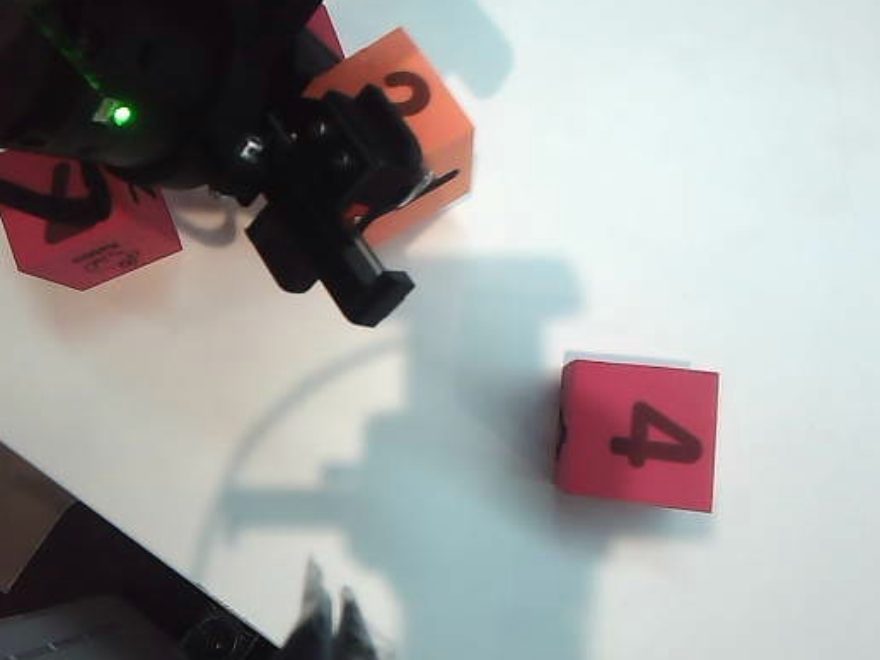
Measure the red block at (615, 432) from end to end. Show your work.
Actual span ≈ 5.3 cm
Edge pixels: (561, 428), (714, 441)
Span in pixels = sqrt((714 - 561)^2 + (441 - 428)^2) = 154 px
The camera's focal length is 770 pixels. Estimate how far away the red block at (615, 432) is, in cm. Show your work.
Distance = focal length * actual span / span in pixels = 770 * 5.3 / 154 = 26.5 cm
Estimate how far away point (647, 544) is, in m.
0.32
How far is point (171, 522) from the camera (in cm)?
34.0
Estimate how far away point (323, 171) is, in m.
0.20
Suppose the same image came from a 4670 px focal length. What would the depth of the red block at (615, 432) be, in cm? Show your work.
Distance = focal length * actual span / span in pixels = 4670 * 5.3 / 154 = 160.7 cm
